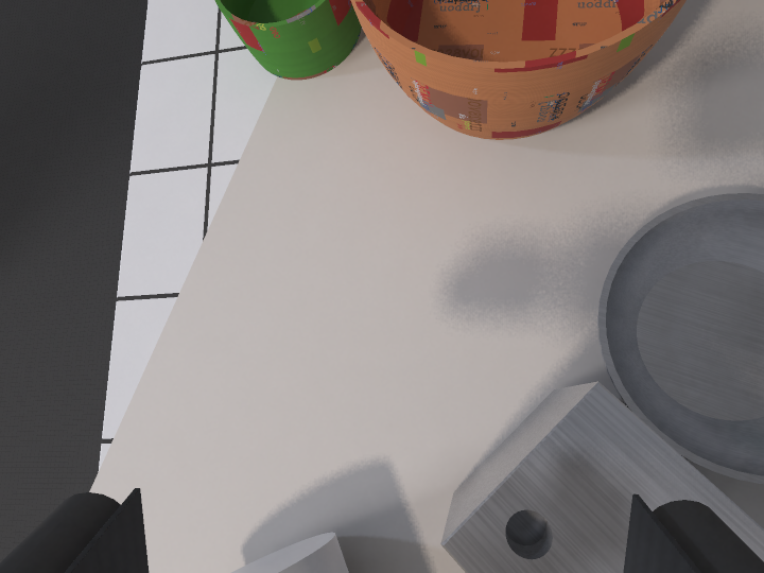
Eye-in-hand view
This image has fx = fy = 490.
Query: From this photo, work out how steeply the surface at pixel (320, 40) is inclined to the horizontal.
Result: 88°
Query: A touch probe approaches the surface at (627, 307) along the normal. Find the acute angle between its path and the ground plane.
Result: 50°
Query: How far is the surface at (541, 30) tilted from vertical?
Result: 90°
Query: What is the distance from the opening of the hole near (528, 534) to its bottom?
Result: 0.01 m
